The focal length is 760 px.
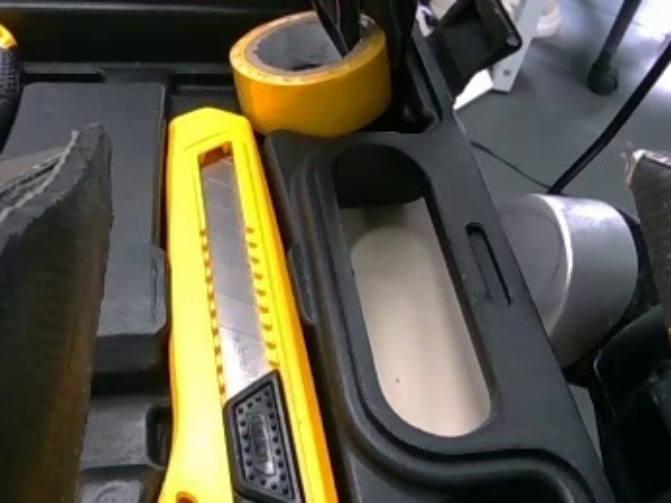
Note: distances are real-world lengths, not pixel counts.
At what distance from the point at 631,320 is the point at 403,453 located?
0.179 meters

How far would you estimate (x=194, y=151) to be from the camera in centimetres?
20.3

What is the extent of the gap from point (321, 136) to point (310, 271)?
4.9cm

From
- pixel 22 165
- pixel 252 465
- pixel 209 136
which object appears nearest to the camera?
pixel 22 165

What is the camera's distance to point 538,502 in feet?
0.520

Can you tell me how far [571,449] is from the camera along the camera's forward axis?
159mm

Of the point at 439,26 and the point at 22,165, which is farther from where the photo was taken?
the point at 439,26

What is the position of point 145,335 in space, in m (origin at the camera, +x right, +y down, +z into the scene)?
(-0.041, 0.018, 0.164)

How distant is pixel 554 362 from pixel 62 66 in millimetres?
166

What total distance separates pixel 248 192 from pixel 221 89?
0.057 metres

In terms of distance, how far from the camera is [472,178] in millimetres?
209

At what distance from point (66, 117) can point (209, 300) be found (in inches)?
2.92

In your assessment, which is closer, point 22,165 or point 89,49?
point 22,165

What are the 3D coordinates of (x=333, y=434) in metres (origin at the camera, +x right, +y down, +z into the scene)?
(-0.001, 0.038, 0.159)

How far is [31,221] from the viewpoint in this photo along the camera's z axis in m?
0.067

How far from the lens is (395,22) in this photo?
0.710 ft

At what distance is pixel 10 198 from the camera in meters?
0.071

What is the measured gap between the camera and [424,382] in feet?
0.603

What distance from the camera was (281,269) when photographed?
0.182 metres

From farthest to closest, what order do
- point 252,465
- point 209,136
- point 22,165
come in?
point 209,136, point 252,465, point 22,165

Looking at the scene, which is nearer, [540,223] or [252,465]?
[252,465]

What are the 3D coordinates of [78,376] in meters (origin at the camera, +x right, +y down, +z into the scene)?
(-0.028, 0.013, 0.081)

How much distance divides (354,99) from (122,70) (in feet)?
0.249
